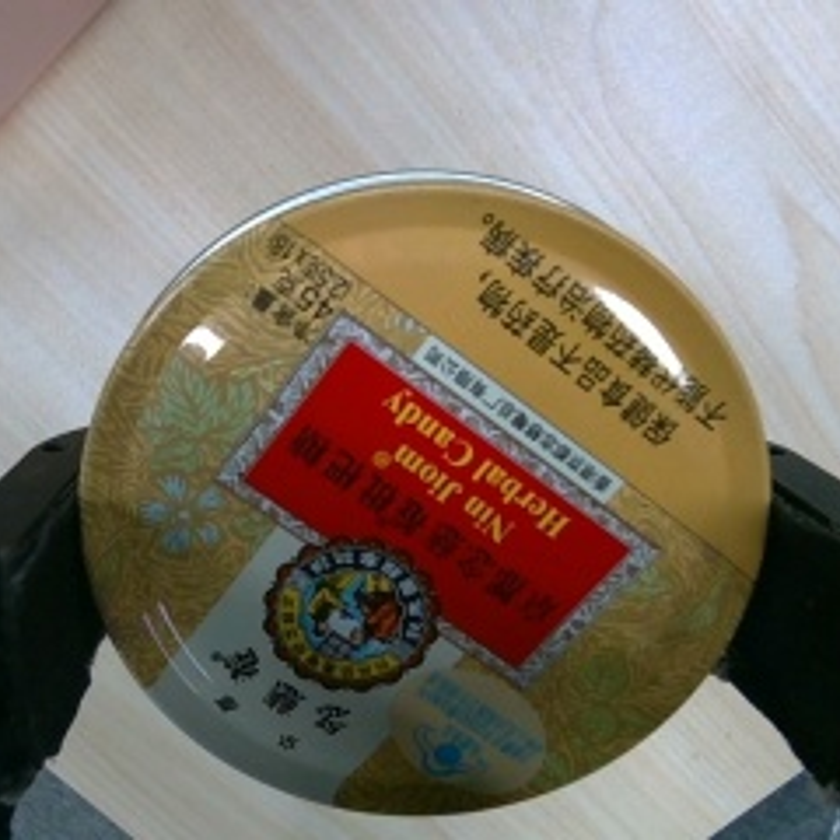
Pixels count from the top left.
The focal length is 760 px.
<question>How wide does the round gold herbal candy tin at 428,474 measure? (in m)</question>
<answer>~0.061 meters</answer>
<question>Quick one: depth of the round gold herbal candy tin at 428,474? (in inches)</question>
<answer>~2.6 inches</answer>
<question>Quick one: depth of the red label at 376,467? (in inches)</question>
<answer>~2.6 inches</answer>
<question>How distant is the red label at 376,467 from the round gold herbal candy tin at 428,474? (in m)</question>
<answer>~0.005 meters</answer>
